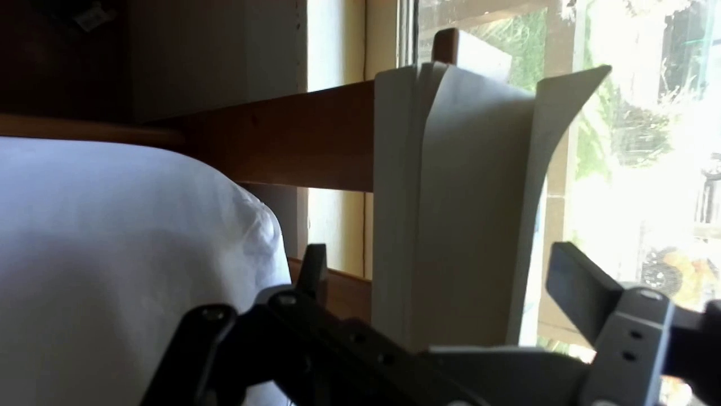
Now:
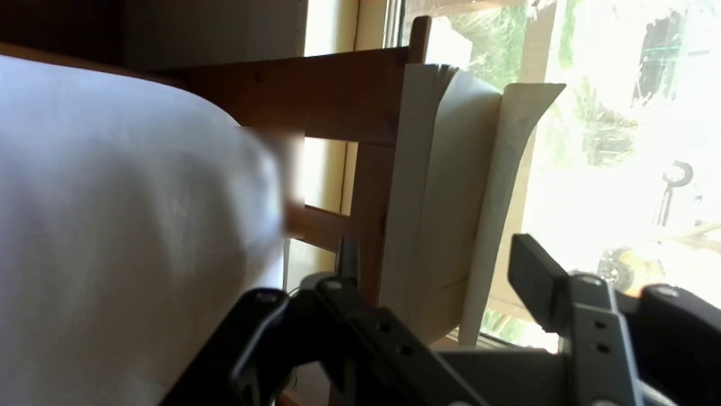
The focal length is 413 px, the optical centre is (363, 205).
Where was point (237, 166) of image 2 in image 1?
[228, 236]
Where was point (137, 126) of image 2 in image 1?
[91, 205]
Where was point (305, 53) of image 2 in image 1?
[308, 88]
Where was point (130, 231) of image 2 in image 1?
[83, 347]
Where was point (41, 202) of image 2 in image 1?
out of view
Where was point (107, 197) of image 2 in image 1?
[48, 308]
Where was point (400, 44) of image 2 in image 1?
[415, 65]
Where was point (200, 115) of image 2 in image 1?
[179, 178]
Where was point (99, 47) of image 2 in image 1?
[106, 101]
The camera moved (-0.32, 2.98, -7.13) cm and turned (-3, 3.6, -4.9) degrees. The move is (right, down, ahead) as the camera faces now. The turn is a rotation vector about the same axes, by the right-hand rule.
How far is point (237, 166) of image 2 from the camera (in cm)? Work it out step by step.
Match in image 1: (228, 236)
Lens distortion: small
Without the rotation = (228, 236) rotated by (3, -3.6, 4.9) degrees = (198, 202)
Disparity in x = 198 − 237 = -39 px
Pixels from centre = 198 − 363 = -165 px
Depth = (focal length × move right − pixels from centre × move ahead) / disparity = (413 × (-0.32) − (-165) × (-7.13)) / (-39) = (-132.16 − 1176.45) / (-39) = -1308.61 / (-39) = 33.6 cm
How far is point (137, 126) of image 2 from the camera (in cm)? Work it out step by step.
Match in image 1: (91, 205)
Lens distortion: small
Without the rotation = (91, 205) rotated by (3, -3.6, 4.9) degrees = (53, 157)
Disparity in x = 53 − 137 = -84 px
Pixels from centre = 53 − 363 = -310 px
Depth = (focal length × move right − pixels from centre × move ahead) / disparity = (413 × (-0.32) − (-310) × (-7.13)) / (-84) = (-132.16 − 2210.3) / (-84) = -2342.46 / (-84) = 27.9 cm
